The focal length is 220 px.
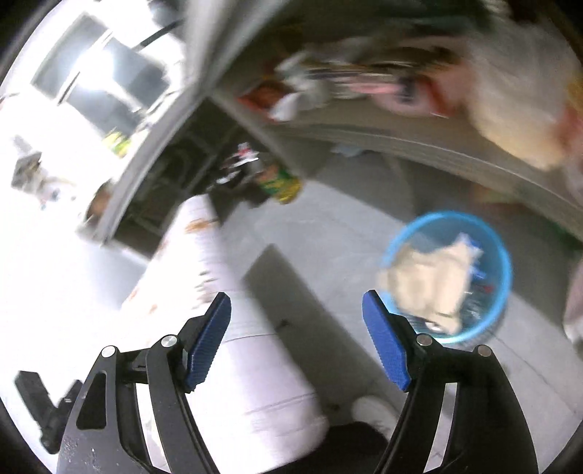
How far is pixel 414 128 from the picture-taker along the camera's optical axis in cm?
34.6

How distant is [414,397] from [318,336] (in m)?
0.673

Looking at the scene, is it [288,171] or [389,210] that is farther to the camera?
[288,171]

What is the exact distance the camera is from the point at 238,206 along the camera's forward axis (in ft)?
4.883

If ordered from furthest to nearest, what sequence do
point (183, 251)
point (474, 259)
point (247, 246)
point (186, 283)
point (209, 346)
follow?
point (247, 246)
point (183, 251)
point (186, 283)
point (474, 259)
point (209, 346)

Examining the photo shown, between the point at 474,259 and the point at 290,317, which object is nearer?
the point at 474,259

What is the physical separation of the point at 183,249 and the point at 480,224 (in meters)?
0.633

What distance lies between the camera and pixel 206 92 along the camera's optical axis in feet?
2.396

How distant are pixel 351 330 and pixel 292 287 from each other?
30.3cm

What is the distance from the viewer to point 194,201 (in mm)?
675

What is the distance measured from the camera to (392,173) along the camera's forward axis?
0.780 meters

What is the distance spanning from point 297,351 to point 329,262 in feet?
1.073

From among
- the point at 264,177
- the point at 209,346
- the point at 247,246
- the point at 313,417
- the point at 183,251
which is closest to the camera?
the point at 209,346

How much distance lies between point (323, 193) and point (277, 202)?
12.12 inches

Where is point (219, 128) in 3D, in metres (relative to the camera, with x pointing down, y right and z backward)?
(-0.696, -0.507, -1.225)

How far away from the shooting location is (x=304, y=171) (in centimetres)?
106.6

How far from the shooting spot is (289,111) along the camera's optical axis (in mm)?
685

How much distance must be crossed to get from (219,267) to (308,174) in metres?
0.832

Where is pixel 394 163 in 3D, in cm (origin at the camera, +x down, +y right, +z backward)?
(-18.6, 23.0, -49.1)

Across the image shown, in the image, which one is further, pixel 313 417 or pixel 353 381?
pixel 353 381

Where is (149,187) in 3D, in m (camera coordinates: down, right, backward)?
(-0.292, -0.841, -1.030)

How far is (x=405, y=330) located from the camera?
7.5cm

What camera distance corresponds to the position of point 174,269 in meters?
0.463
